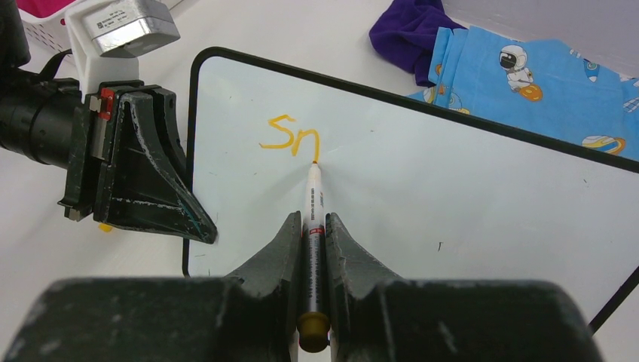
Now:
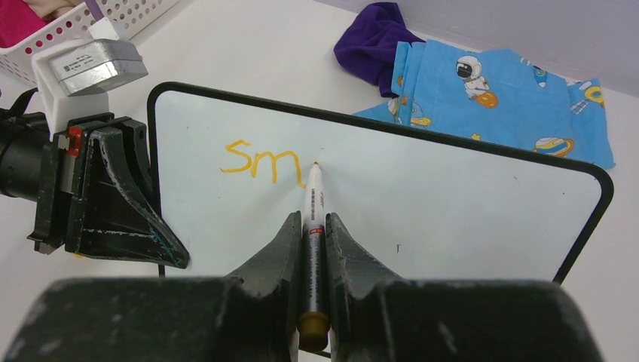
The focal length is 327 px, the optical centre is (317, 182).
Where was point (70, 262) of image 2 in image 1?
[97, 235]
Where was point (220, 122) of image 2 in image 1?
[264, 95]
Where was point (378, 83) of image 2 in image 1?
[414, 71]
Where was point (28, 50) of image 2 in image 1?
[62, 17]
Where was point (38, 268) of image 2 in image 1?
[68, 235]
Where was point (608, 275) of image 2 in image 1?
out of view
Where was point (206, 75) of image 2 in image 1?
hidden
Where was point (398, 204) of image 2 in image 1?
[453, 191]
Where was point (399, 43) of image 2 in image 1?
[440, 29]
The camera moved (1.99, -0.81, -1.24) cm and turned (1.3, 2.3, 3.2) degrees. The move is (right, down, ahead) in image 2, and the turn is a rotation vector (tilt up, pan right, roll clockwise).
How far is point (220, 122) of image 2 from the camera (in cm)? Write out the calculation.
Same point in image 1: (264, 95)
Lens distortion: small
Without the rotation = (264, 95) rotated by (-1.3, -2.3, -3.2) degrees = (246, 106)
Parallax in x = 246 − 220 = 26 px
Pixels from centre = 246 − 317 = -71 px
Depth = (focal length × move right − pixels from centre × move ahead) ÷ parallax = (327 × 1.99 − (-71) × (-1.24)) ÷ 26 = (650.73 − 88.04) ÷ 26 = 562.69 ÷ 26 = 21.6 cm
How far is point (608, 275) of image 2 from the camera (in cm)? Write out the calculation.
Same point in image 1: out of view, so can't triangulate
Depth ≈ 35.9 cm
